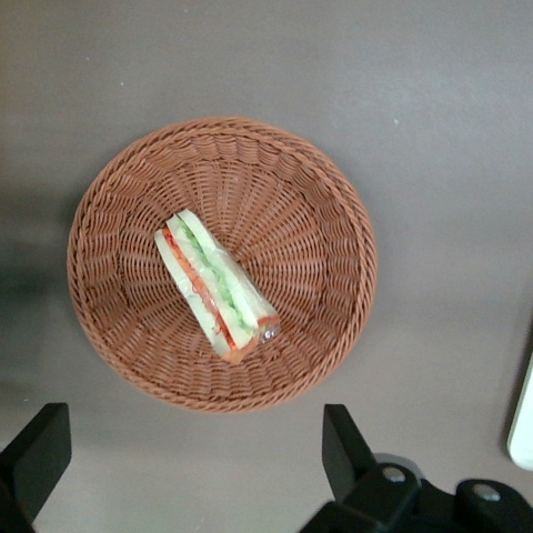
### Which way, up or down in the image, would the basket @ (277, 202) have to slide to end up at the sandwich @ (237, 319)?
down

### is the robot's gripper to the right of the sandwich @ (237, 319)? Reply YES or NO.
NO

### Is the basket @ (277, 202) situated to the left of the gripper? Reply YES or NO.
NO

